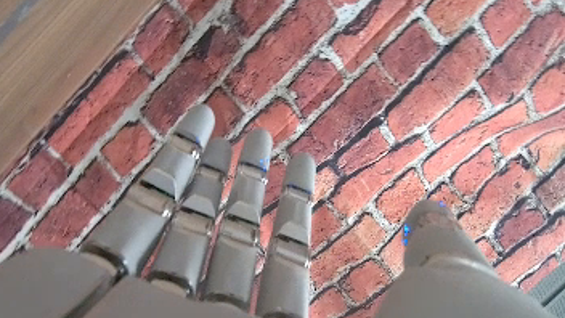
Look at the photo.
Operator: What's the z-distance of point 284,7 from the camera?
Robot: 57.6 centimeters
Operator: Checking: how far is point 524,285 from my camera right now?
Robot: 74.2 centimeters
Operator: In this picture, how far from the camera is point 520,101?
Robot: 62.9 centimeters
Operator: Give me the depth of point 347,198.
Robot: 65.5 centimeters
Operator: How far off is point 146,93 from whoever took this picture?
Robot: 57.7 centimeters
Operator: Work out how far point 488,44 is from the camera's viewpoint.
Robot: 62.5 centimeters
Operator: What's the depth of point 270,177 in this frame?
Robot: 59.7 centimeters
